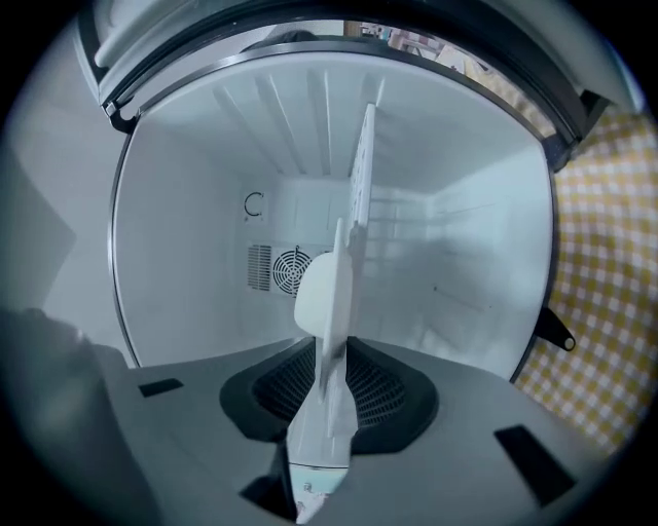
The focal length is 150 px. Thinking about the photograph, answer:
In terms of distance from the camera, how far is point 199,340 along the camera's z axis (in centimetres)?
19.7

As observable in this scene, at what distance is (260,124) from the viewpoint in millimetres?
122

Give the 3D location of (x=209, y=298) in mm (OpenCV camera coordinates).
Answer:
(-204, 58, 224)

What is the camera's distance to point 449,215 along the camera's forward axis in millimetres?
209

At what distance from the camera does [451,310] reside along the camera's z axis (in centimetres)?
19.2

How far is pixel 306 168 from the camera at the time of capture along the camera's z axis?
0.225m

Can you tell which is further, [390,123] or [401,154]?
[401,154]

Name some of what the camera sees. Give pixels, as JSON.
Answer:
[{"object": "yellow checked mat", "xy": [607, 258]}, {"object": "plate", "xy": [327, 299]}]

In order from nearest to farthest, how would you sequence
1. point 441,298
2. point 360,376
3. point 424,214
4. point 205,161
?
point 360,376, point 205,161, point 441,298, point 424,214

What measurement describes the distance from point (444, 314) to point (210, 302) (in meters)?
0.386

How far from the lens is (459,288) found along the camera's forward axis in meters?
0.185

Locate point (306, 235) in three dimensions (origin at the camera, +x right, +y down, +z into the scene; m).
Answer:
(-0.040, -0.050, 0.272)

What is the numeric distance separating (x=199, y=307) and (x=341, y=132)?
1.013ft

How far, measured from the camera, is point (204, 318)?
0.691 ft

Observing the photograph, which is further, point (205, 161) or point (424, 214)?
point (424, 214)

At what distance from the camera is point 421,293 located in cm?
27.2

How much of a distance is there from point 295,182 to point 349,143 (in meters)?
0.137

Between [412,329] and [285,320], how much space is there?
0.844 feet
